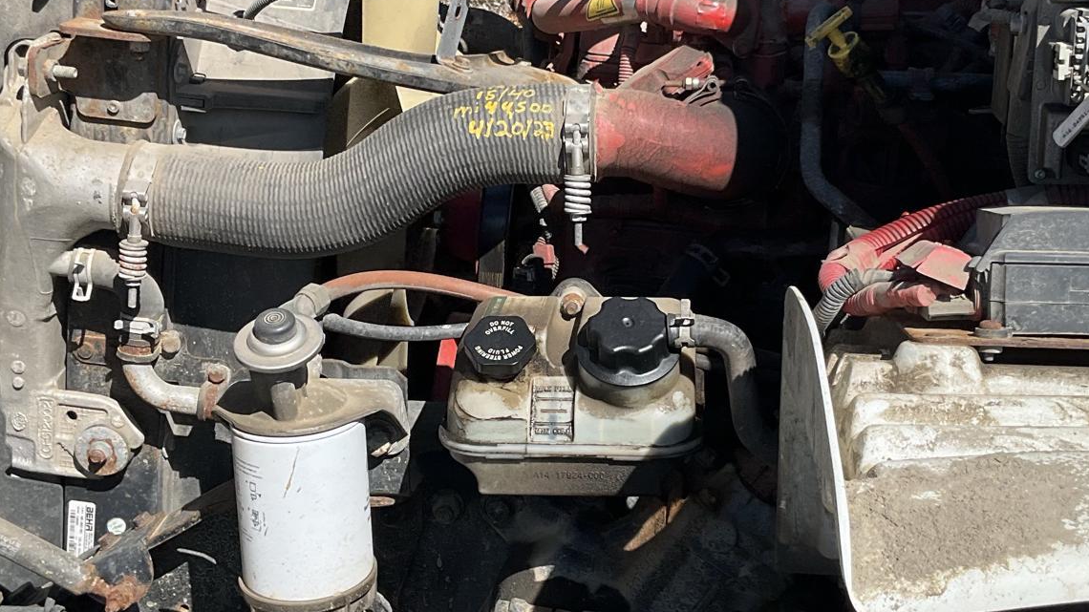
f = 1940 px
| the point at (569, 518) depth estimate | 1.72 m. |
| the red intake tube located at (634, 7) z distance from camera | 2.01 m. |
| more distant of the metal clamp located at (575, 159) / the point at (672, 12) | The point at (672, 12). |
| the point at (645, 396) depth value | 1.61 m. |
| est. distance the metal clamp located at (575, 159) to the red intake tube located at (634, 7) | 0.41 m. |
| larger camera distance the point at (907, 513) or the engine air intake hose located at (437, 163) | The engine air intake hose located at (437, 163). |
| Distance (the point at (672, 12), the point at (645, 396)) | 0.52 m. |
